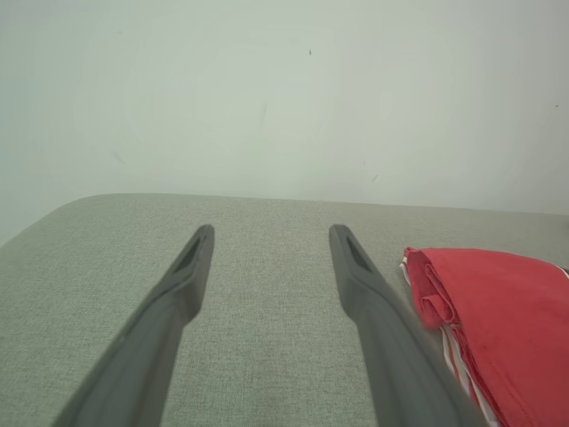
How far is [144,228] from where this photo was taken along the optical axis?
1.240 feet

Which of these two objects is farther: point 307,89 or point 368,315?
point 307,89

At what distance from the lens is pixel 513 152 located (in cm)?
69.4

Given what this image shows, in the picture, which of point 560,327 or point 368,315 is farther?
point 560,327

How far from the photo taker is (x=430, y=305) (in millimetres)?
256

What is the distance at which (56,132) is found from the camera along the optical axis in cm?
59.3

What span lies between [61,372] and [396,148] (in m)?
0.688

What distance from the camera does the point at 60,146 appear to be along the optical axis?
23.86 inches

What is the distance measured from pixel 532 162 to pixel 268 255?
743mm

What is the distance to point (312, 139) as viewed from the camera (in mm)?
646

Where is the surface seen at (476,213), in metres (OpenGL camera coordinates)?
(0.345, -0.001, -0.528)

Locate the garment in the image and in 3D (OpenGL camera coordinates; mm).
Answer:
(528, 332), at (189, -92, -220)

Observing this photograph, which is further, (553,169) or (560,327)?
(553,169)

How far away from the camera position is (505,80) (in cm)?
62.8

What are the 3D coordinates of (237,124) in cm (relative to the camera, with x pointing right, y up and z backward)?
(-9.9, 19.1, -62.2)

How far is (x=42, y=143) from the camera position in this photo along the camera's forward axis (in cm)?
60.0

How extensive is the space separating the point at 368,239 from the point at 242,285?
18.5 centimetres

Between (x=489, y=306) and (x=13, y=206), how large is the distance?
3.063 ft
